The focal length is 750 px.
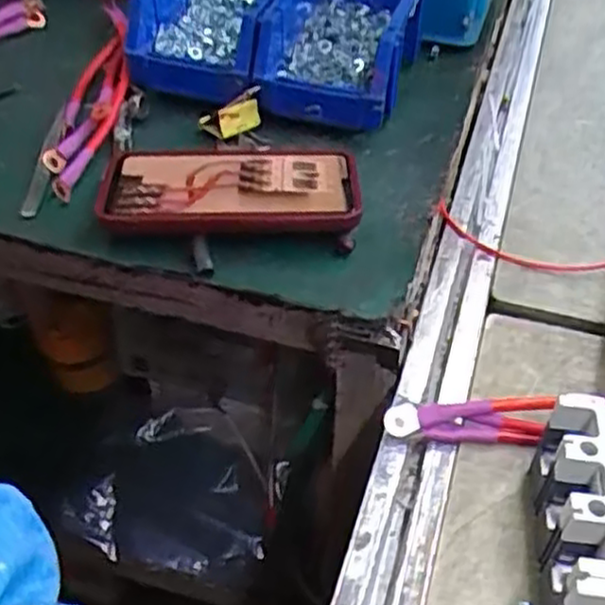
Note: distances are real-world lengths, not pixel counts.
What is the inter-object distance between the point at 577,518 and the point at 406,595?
0.304ft

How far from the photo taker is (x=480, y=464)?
39.0cm

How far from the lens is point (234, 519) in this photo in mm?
780

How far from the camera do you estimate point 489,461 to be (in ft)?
1.281

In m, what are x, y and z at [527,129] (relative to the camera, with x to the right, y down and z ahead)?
(0.177, -0.136, 0.598)

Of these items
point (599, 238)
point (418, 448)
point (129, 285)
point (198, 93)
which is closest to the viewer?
point (418, 448)

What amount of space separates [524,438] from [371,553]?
10.5cm

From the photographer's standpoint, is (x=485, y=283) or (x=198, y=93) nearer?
(x=485, y=283)

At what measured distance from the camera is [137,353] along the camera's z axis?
83.0 centimetres

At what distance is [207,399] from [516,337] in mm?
477

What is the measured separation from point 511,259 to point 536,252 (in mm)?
19

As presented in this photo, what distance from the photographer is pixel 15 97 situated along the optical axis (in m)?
0.594

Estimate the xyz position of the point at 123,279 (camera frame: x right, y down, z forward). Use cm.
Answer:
(-11.1, -1.4, 47.3)

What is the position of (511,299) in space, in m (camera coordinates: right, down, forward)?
(0.134, -0.002, 0.479)

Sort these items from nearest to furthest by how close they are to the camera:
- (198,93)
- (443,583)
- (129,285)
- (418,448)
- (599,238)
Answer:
(443,583)
(418,448)
(129,285)
(599,238)
(198,93)

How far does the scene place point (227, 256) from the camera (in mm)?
455

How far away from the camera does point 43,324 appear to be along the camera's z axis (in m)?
0.891

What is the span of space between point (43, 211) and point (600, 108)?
1.489 ft

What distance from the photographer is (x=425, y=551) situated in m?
0.362

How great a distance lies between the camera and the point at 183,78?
588mm

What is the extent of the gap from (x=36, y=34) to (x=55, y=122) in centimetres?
16.7

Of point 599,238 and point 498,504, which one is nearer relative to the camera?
point 498,504

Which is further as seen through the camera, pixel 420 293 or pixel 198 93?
pixel 198 93
